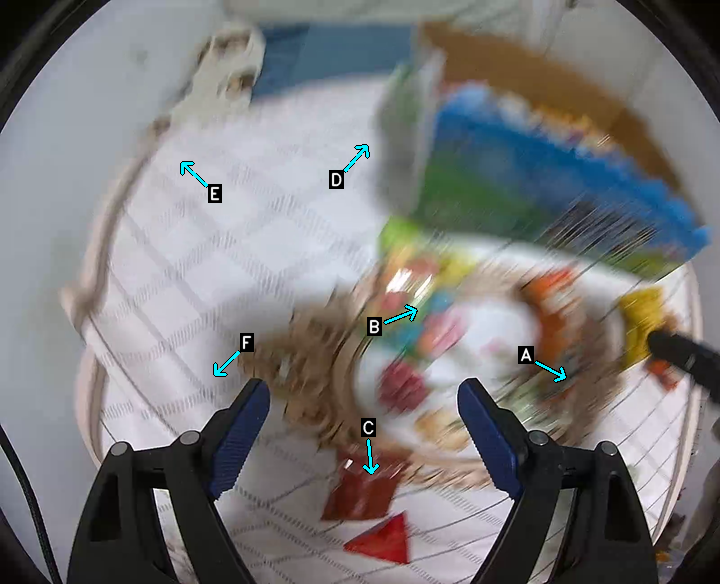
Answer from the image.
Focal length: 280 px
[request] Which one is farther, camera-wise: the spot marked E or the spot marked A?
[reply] spot marked E
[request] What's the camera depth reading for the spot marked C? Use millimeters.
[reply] 193
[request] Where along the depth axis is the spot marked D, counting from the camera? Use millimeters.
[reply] 221
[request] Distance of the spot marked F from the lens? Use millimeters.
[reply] 199
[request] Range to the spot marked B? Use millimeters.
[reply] 199
